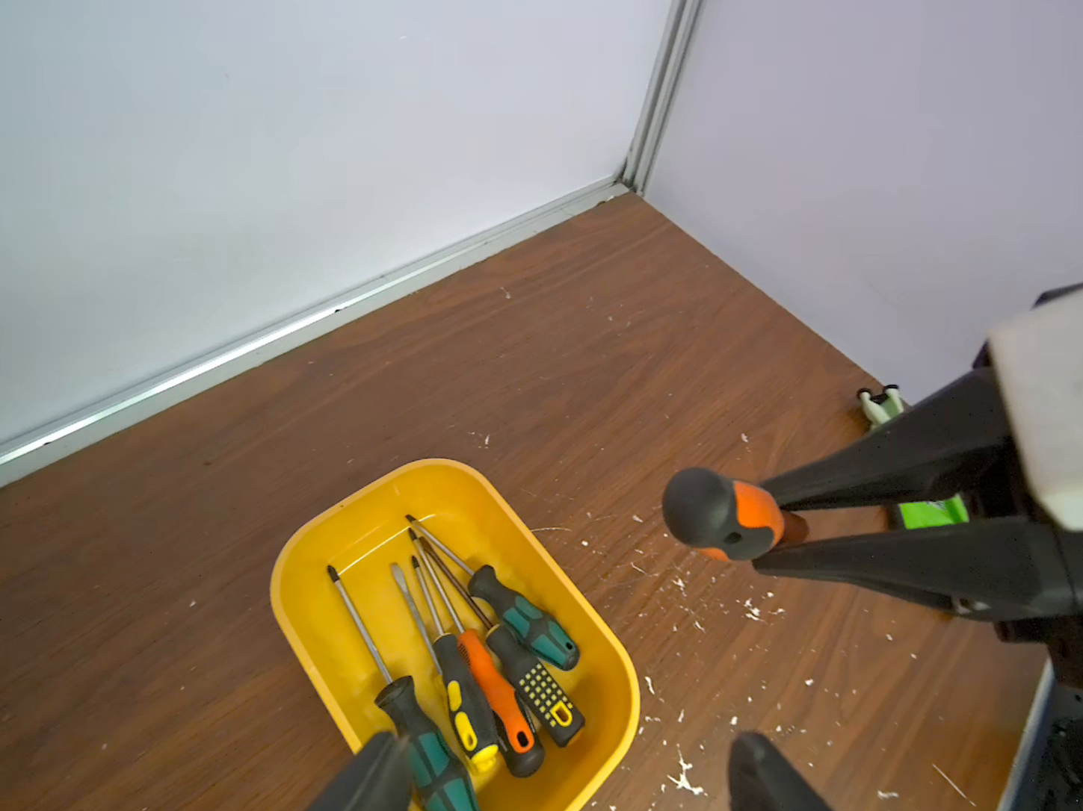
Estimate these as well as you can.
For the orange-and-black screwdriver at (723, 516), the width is 0.9 inches.
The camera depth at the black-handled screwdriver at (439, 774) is 12.6 inches.
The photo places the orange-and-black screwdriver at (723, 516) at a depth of 5.6 inches.
